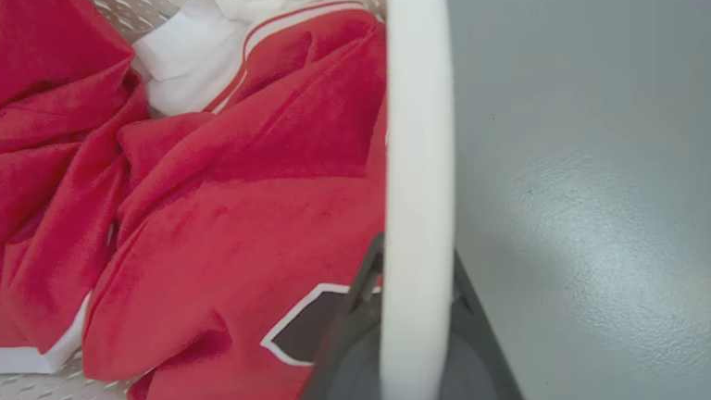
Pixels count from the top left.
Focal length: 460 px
1. Say the depth of pixel [191, 368]. Give it in centimeters. Digits only.
18.0
2. Depth reading at pixel [191, 177]? Give it in centimeters. Digits only.
18.5
3. Estimate how far from the lens pixel [197, 317] is. Give it in centimeters. Digits only.
16.9
4. Tell me the distance from the viewpoint to pixel [16, 326]. Give it in centimeters. Digits only.
21.5
5. I'm wondering how far pixel [509, 276] is from pixel [16, 326]. Give it in centimeters. Digits only.
22.8
6. Pixel [123, 51] is how far from the camera? Give it in centimeters. Digits only.
20.3
7. Now find how far pixel [479, 101] is from pixel [191, 177]. Give it in centimeters. Digits only.
12.8
